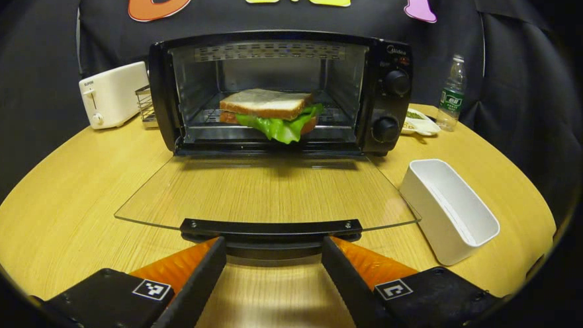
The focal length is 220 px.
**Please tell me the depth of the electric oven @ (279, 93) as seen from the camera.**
It's 11.6 in away.

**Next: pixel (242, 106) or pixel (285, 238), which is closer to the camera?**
The closer one is pixel (285, 238).

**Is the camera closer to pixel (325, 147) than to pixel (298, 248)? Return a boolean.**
false

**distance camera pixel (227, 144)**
I'd say 10.9 in.

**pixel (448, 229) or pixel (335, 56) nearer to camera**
Pixel (448, 229) is the nearer one.

